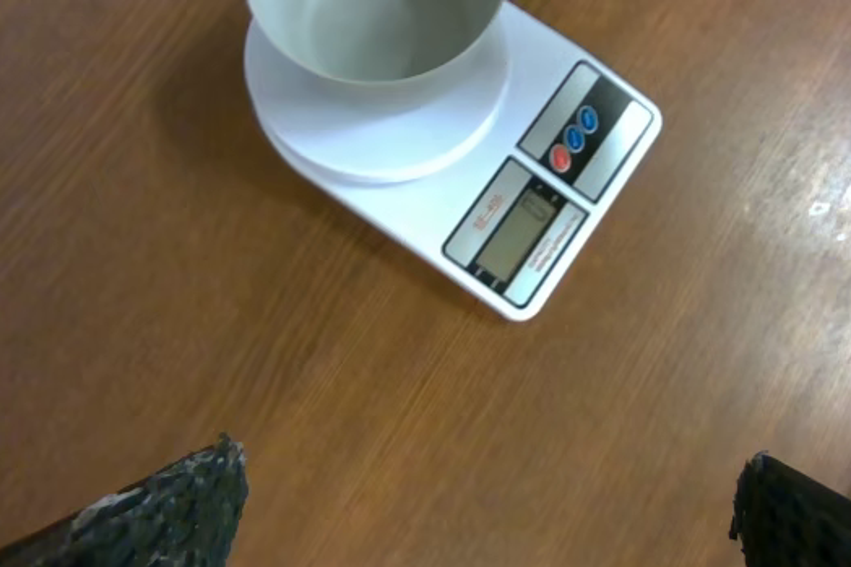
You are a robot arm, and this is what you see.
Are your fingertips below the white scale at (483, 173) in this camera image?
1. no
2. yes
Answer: 2
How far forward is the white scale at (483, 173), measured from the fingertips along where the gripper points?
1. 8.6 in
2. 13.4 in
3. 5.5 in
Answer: 1
